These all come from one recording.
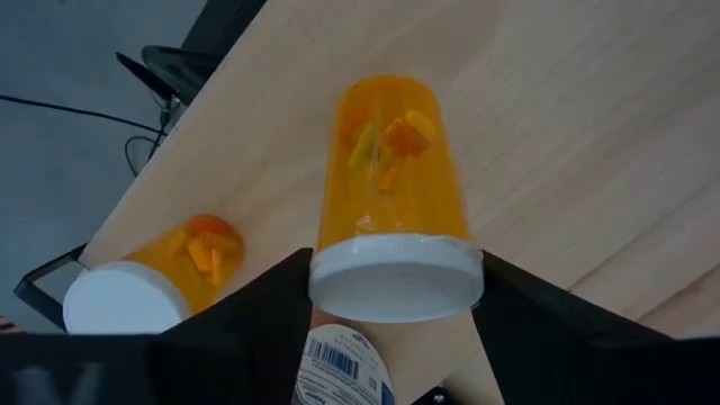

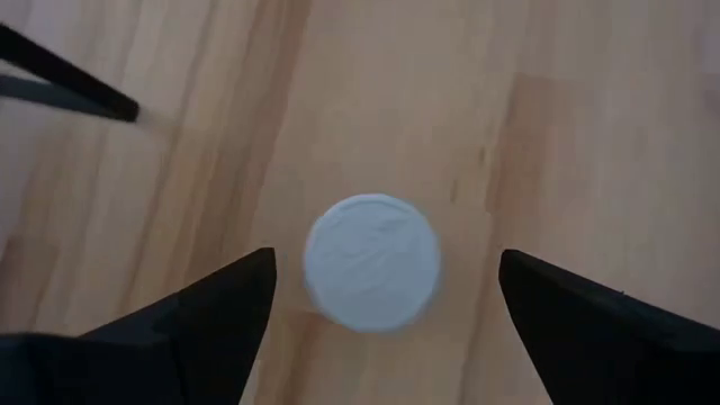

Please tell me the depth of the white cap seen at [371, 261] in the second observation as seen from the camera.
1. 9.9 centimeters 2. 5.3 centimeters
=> 1
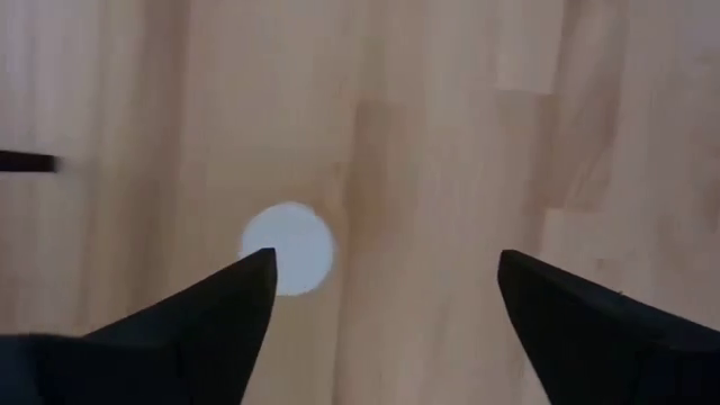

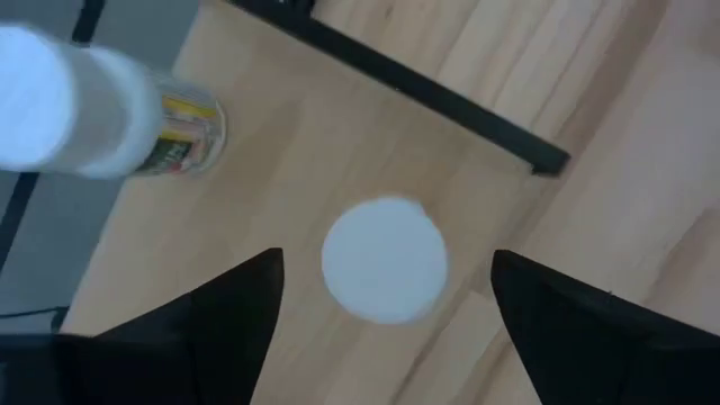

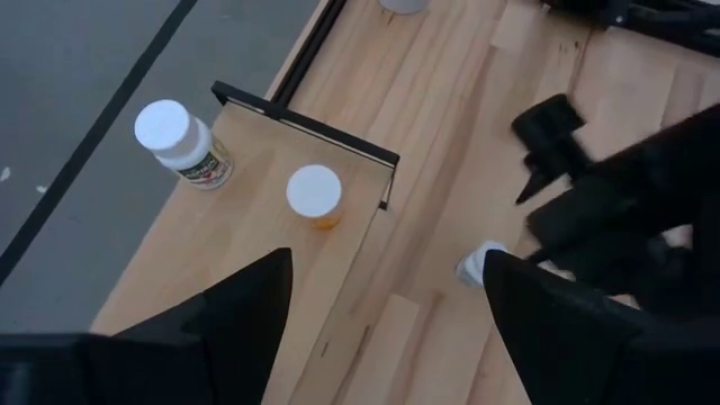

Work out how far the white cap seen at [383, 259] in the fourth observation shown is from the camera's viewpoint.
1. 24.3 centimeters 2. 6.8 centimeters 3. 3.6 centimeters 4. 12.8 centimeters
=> 4
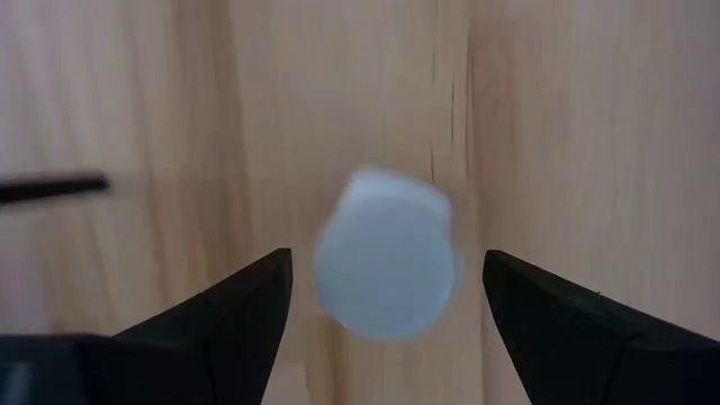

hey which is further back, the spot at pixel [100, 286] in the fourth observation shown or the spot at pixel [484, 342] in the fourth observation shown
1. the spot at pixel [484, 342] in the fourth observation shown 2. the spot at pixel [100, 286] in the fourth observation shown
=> 1
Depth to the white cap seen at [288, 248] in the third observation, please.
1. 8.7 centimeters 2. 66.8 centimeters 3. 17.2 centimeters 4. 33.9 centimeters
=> 3
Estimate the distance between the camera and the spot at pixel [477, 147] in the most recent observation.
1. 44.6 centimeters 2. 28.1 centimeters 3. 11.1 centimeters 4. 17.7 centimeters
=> 4
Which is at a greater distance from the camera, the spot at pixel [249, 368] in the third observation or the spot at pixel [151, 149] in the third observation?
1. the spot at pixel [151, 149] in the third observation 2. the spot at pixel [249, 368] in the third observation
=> 1
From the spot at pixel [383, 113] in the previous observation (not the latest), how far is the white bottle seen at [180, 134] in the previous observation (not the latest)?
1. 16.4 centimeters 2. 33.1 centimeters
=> 2
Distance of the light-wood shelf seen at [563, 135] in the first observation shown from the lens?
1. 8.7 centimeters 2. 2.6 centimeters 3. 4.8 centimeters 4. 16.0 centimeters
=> 4
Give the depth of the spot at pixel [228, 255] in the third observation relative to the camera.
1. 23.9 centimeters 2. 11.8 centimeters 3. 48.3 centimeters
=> 1
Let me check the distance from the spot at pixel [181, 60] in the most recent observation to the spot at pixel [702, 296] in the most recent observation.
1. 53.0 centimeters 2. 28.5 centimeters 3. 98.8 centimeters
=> 2
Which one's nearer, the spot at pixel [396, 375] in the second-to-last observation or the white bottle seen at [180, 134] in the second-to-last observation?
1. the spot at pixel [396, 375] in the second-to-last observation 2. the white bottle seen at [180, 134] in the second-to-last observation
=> 2
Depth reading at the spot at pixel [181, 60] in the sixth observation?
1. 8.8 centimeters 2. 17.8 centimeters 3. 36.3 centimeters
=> 2
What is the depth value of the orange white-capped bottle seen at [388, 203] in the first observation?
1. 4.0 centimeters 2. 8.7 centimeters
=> 2
